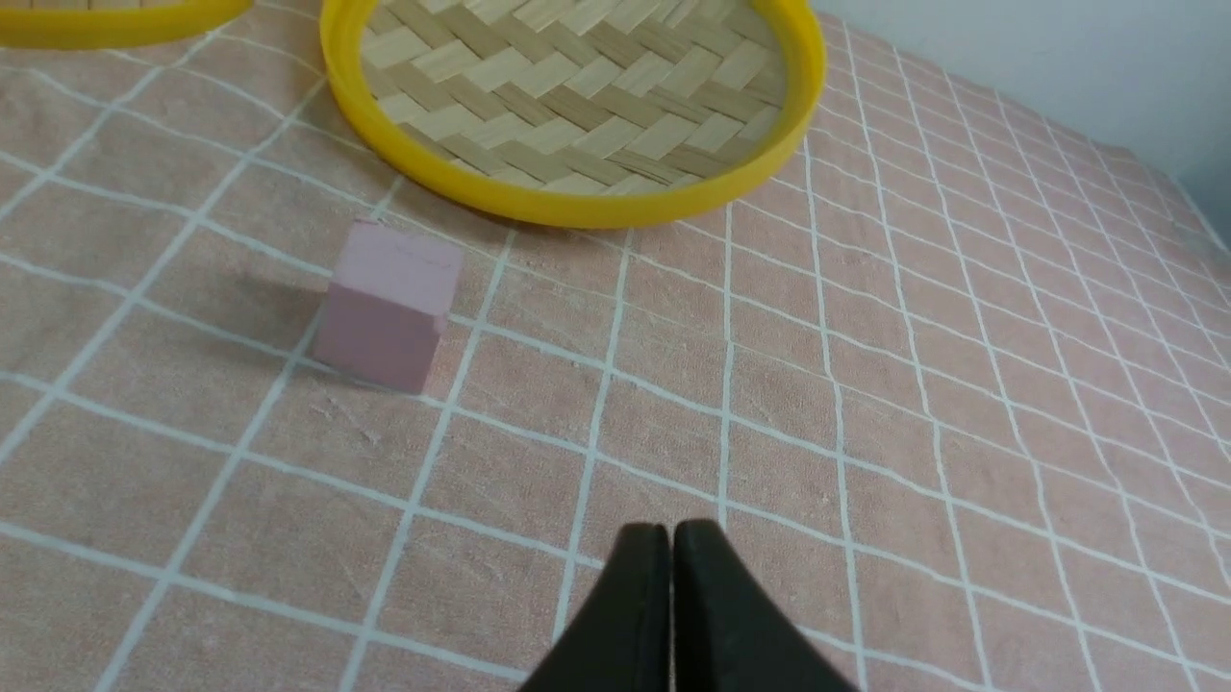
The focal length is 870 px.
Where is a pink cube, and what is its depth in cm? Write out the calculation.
Position in the image: (399, 267)
Endpoints: (367, 378), (407, 234)
Apparent span = sqrt((407 - 367)^2 + (378 - 234)^2) = 149 px
Real span ≈ 4.6 cm
Depth = focal length * real span / apparent span = 870 * 4.6 / 149 = 26.9 cm
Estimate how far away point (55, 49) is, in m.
0.321
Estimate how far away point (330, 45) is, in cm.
36.9
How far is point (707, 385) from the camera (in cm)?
33.0
